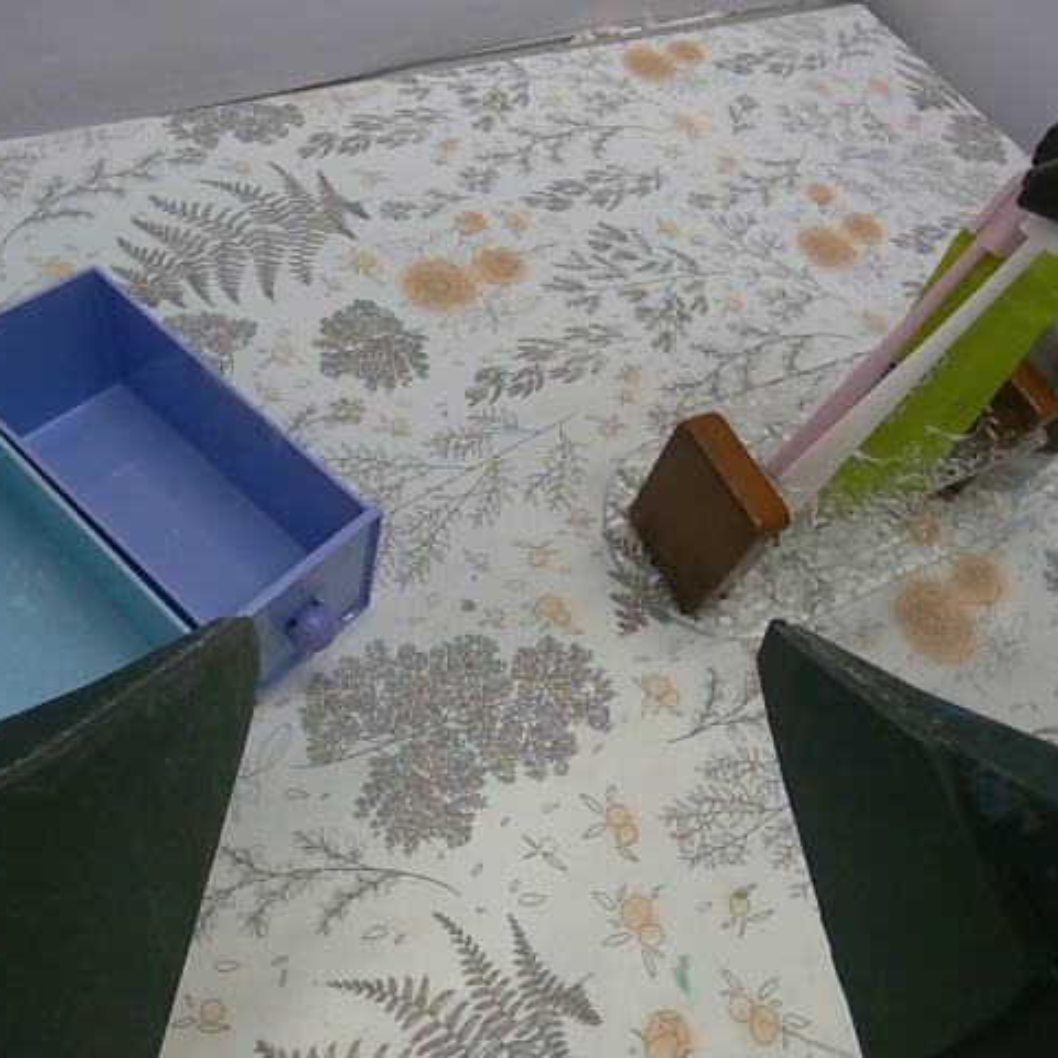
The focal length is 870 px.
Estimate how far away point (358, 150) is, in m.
0.53
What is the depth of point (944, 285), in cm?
31.1
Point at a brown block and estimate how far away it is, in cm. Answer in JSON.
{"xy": [704, 512], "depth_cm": 35.9}
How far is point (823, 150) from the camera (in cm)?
61.6
